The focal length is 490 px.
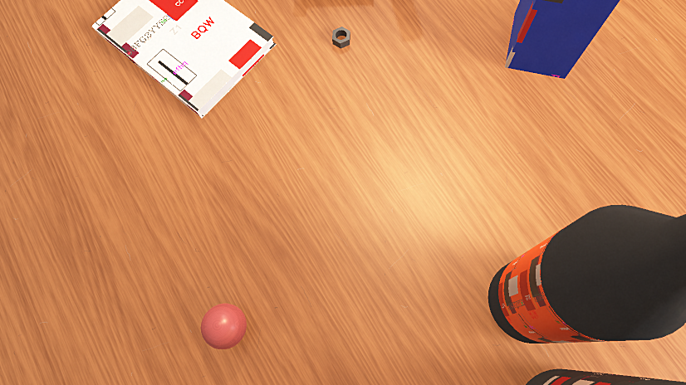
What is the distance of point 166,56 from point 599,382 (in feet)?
1.651

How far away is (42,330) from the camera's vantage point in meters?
0.467

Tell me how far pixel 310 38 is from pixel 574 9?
273 mm

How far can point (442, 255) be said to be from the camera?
46.5cm

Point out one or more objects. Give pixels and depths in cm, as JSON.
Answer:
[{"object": "nut", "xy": [341, 32], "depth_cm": 54.3}, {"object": "book", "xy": [185, 39], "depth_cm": 54.1}, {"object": "ball", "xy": [223, 326], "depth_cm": 42.0}]

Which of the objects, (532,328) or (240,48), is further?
(240,48)

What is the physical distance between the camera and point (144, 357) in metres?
0.454

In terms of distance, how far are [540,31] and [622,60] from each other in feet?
0.425

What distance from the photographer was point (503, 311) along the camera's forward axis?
405 mm

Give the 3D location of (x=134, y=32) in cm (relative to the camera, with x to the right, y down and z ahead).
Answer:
(-23.3, -17.9, 54.8)

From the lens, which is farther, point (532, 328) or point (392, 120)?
point (392, 120)

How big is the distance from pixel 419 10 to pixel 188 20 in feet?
0.858

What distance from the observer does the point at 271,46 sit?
548 mm

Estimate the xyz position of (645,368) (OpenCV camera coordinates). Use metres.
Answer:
(0.266, 0.155, 0.424)

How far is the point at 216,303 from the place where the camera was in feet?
1.526

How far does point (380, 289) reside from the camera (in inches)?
18.09

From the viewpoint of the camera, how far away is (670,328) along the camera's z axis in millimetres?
252
